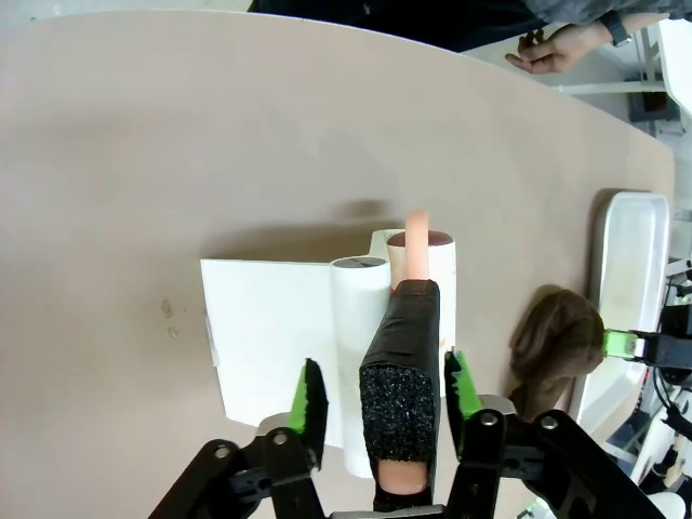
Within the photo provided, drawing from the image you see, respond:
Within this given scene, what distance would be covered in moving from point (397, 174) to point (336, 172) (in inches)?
1.81

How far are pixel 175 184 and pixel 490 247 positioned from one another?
0.250 metres

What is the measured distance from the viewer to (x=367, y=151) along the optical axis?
243 mm

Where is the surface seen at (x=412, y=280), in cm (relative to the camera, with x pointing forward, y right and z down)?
(16.6, 2.5, 0.0)

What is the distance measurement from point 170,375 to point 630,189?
608 millimetres

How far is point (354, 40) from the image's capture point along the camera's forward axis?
0.221 m

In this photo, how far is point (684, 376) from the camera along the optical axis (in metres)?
0.280

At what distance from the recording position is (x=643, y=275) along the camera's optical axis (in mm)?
551

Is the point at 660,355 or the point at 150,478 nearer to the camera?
the point at 150,478

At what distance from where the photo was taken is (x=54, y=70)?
0.140 meters

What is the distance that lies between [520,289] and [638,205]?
321 mm

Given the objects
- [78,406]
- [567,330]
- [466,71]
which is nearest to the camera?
[78,406]

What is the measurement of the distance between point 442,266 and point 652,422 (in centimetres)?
205.5

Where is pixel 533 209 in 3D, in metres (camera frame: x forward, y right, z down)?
(0.342, 0.171, -0.068)

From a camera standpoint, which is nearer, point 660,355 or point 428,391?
point 428,391

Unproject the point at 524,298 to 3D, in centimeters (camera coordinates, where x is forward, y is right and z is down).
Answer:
(36.2, 16.9, 1.9)

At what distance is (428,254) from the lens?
0.175m

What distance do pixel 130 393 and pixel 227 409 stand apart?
6.2cm

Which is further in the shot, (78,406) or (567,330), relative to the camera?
(567,330)

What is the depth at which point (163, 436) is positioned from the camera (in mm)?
213

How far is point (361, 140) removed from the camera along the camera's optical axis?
0.785 ft

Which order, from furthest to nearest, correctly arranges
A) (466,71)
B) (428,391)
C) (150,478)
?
(466,71) > (150,478) > (428,391)

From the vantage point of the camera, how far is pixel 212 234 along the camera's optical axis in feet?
0.677
